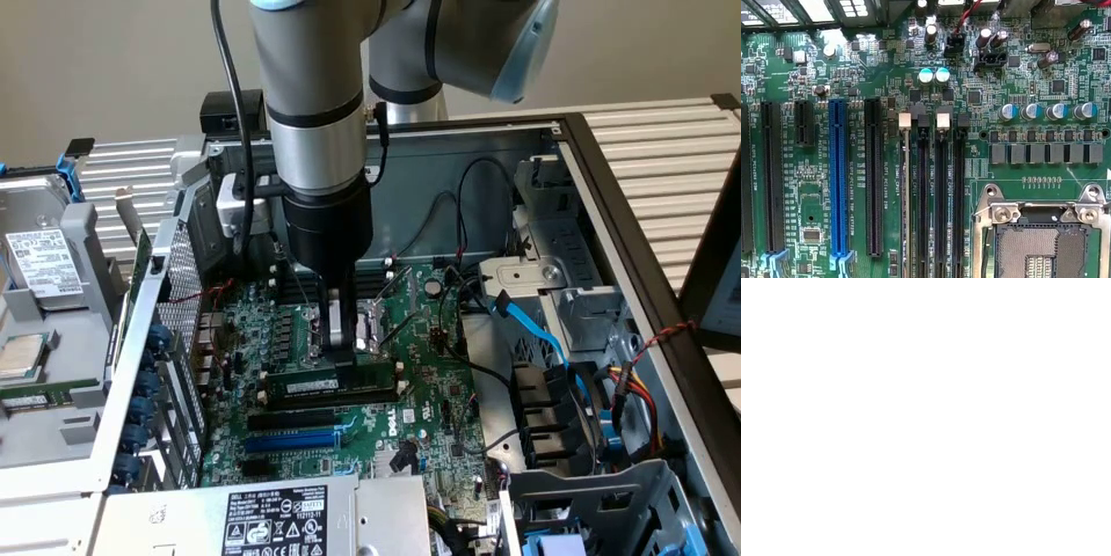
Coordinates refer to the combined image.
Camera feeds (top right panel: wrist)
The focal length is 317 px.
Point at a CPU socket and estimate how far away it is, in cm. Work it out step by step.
Position in the image: (1040, 272)
Endpoints: (995, 272), (1084, 273)
Apparent size = sqrt((1084 - 995)^2 + (273 - 272)^2) = 89 px
Actual size: about 5.0 cm
Depth = focal length * actual size / apparent size = 317 * 5.0 / 89 = 17.8 cm
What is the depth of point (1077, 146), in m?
0.170
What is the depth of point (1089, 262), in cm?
17.9
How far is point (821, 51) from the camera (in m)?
0.186
